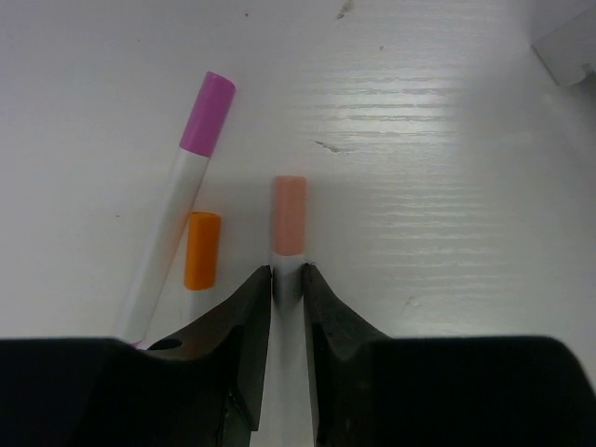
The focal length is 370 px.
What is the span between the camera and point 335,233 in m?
0.150

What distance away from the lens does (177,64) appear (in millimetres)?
147

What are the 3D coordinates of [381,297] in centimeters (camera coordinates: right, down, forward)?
(3.4, 2.9, 15.1)

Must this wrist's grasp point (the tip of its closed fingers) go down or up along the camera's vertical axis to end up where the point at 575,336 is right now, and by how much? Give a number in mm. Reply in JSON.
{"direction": "down", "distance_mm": 25}

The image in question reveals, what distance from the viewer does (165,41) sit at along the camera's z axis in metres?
0.147

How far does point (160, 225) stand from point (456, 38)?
0.137 meters

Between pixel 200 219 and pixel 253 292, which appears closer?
pixel 253 292

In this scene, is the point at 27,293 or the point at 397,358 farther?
the point at 27,293

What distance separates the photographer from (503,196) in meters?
0.143

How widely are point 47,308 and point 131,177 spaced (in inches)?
2.93

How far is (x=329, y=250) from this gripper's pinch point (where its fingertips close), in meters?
0.020

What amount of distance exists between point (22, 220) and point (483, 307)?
0.663 feet

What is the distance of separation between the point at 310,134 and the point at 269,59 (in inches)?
1.32

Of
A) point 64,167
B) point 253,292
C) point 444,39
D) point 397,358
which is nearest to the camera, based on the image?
point 397,358

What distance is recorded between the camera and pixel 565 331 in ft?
0.482

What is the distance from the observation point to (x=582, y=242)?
0.466ft

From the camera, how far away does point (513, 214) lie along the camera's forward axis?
0.469ft

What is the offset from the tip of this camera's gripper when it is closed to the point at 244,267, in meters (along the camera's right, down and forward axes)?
(-0.018, -0.002, 0.007)

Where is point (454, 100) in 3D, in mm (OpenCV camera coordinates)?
(59, -48, 140)

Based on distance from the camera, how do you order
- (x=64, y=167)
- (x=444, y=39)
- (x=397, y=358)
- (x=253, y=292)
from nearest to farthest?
(x=397, y=358) < (x=253, y=292) < (x=444, y=39) < (x=64, y=167)

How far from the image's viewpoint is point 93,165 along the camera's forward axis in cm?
15.6

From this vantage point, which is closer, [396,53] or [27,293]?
[396,53]

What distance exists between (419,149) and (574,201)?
0.063m

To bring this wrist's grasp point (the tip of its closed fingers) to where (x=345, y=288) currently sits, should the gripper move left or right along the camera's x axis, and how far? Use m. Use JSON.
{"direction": "right", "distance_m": 0.024}

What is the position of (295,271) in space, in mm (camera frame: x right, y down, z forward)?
(-2, 18, 149)

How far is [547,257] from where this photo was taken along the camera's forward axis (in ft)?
0.472

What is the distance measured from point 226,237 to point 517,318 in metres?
0.123
